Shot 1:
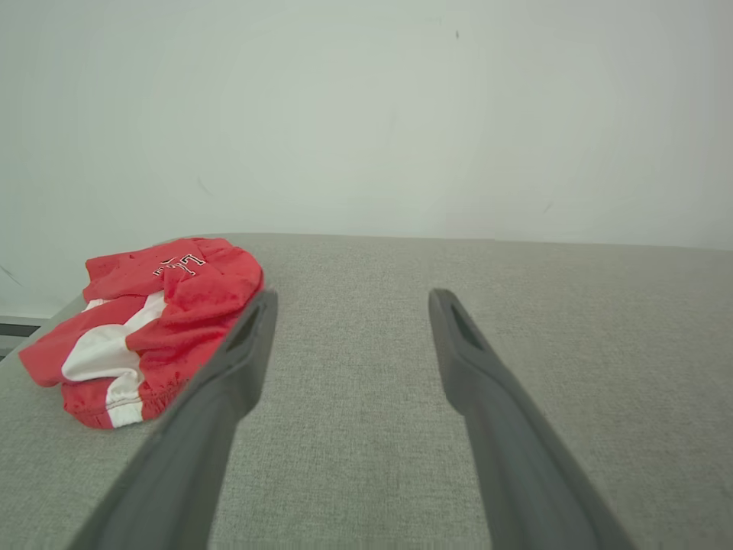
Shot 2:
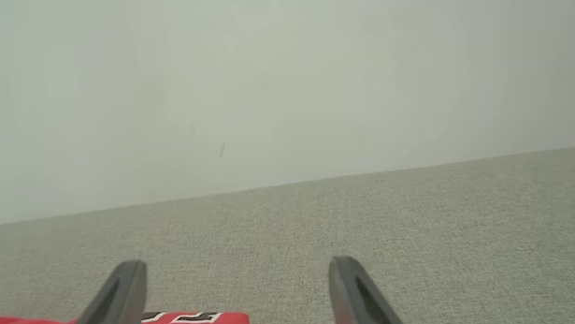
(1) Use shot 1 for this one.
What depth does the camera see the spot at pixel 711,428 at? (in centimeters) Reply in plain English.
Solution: Estimated at 22.5 cm.
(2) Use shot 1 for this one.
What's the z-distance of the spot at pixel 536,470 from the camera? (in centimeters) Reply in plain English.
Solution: Maybe 6.0 cm.
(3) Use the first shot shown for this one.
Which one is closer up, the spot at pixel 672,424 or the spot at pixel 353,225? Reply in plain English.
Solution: Closer: the spot at pixel 672,424
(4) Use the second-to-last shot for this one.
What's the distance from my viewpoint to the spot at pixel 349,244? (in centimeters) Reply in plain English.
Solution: It's roughly 44.6 cm from the lens.
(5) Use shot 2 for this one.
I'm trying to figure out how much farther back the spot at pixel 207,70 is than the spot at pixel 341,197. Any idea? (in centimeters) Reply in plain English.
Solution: The spot at pixel 207,70 sits 19.4 cm further back.
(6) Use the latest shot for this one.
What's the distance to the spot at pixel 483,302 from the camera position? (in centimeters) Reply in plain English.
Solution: It's about 24.9 cm away.
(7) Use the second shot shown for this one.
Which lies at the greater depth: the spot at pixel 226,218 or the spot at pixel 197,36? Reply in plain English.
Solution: It's the spot at pixel 197,36.
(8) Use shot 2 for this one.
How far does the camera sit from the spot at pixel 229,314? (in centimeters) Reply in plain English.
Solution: It's about 23.4 cm away.
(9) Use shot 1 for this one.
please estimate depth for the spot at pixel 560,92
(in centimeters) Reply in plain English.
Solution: Maybe 55.8 cm.
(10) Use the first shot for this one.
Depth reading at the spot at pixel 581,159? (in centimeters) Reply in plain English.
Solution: I'd say 59.9 cm.
